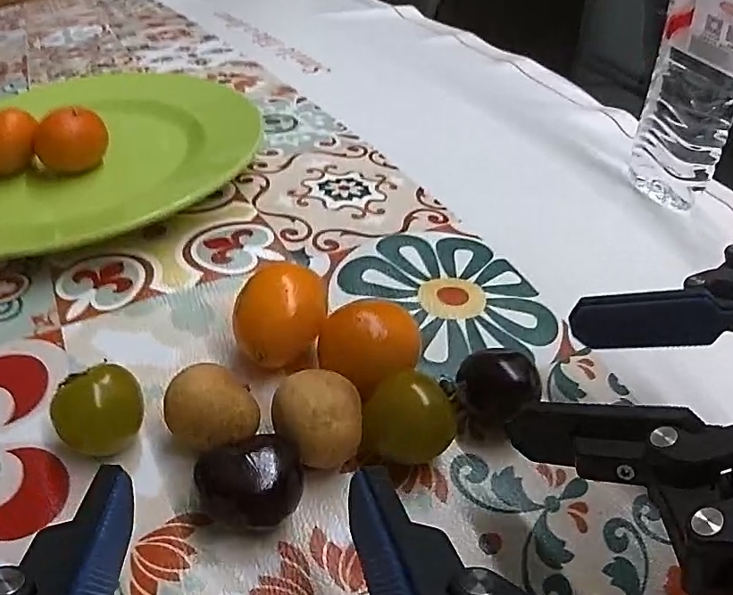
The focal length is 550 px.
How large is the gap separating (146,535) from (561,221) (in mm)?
254

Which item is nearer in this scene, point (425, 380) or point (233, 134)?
point (425, 380)

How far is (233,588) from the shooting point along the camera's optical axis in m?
0.125

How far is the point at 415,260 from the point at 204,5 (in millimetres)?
576

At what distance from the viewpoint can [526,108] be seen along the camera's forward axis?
1.412 feet

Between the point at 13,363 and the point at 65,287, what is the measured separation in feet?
0.141

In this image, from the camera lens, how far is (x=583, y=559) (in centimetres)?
14.5

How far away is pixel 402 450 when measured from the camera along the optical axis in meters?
0.151

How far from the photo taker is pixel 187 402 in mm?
142

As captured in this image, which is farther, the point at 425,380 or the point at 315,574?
the point at 425,380

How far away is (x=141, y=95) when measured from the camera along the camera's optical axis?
1.069 ft

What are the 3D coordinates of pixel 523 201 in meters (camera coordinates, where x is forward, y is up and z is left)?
(0.301, 0.054, -0.091)

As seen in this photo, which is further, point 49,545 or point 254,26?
point 254,26

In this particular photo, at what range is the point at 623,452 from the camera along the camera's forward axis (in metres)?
0.117

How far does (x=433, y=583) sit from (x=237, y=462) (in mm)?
69

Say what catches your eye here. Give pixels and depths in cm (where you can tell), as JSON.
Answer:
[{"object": "water bottle", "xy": [696, 63]}, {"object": "green plate", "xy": [157, 169], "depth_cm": 26.8}]

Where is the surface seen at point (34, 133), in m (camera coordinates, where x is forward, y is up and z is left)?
(0.242, 0.091, 0.170)

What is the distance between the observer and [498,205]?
0.292 metres
